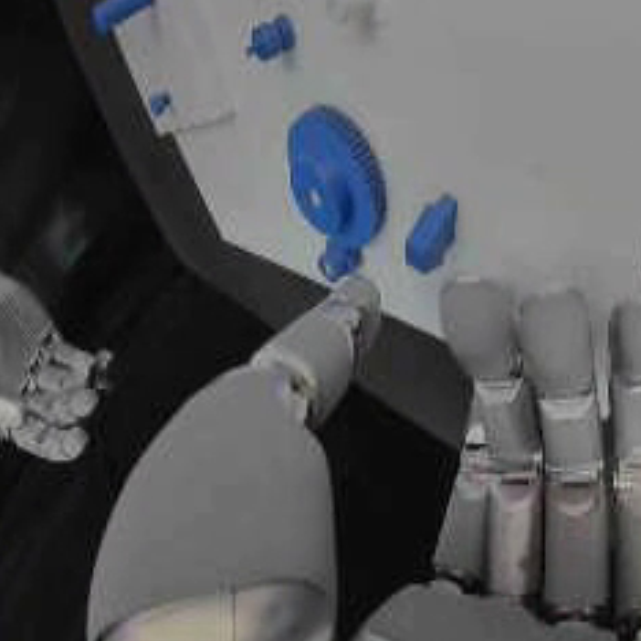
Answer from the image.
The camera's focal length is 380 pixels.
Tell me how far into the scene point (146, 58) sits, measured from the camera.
26.8 centimeters
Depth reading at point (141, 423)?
100.0 centimeters
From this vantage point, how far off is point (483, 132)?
12.2 centimeters
